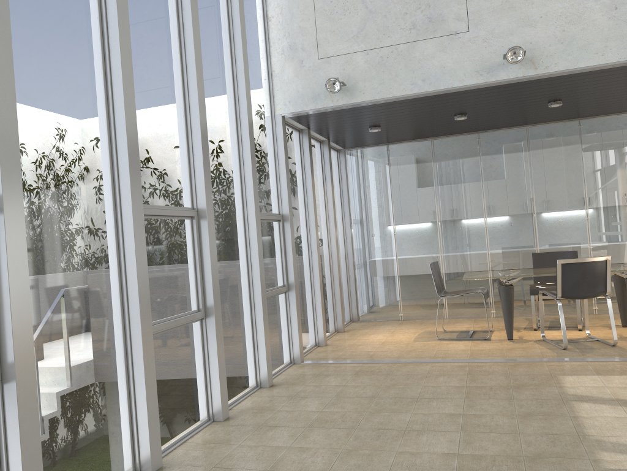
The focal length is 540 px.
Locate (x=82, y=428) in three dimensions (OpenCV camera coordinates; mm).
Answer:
(-1224, 1023, 2876)

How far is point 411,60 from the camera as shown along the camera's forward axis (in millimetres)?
5445

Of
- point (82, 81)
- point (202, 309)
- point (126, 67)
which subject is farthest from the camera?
point (202, 309)

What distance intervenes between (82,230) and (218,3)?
2.81 metres

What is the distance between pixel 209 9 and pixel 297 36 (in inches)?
52.9

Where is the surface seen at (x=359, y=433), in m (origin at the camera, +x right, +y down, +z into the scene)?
(0.31, 1.32, 3.63)

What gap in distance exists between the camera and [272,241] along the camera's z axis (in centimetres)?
566

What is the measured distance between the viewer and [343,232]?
27.9 ft

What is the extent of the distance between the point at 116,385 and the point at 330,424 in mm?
1522

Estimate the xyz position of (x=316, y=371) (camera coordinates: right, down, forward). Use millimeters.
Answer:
(34, 1363, 5457)

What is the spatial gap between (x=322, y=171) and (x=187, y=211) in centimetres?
384

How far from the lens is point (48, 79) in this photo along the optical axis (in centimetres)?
284

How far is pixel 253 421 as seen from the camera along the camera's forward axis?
4.06 metres

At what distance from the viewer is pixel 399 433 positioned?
3575mm

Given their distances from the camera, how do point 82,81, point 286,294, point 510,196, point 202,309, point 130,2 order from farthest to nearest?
point 510,196
point 286,294
point 202,309
point 130,2
point 82,81

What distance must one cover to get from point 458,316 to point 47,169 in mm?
6494

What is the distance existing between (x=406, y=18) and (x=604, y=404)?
12.8 feet

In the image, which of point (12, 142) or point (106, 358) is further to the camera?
point (106, 358)

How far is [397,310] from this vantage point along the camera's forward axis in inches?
325

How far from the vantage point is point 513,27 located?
16.9 ft

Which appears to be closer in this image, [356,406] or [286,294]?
[356,406]

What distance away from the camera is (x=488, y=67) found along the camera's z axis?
5.23 m

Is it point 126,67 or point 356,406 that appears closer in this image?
point 126,67
